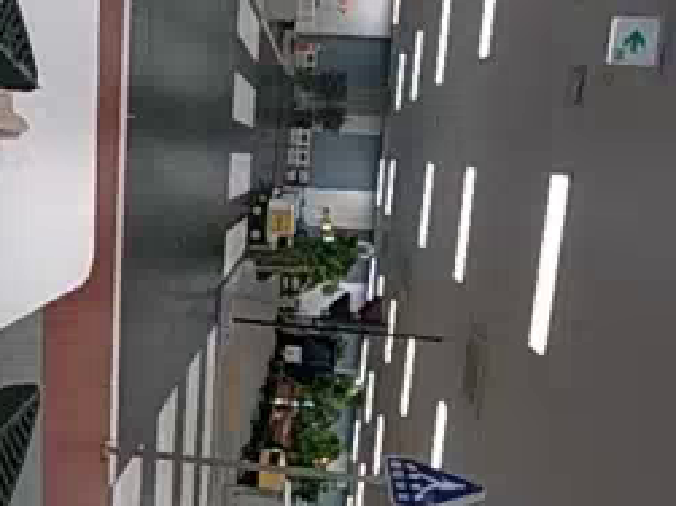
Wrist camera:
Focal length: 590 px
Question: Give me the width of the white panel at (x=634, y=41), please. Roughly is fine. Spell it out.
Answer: Twenty-three centimetres

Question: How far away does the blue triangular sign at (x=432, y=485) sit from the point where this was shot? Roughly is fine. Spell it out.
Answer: Two hundred ninety-seven centimetres

